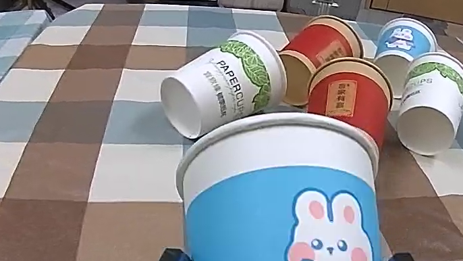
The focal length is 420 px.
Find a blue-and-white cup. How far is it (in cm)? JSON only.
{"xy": [277, 192], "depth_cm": 11.0}
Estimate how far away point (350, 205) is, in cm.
11.5
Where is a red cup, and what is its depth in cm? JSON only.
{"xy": [351, 91], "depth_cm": 33.3}
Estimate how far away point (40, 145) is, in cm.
31.7
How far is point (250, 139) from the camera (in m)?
0.119
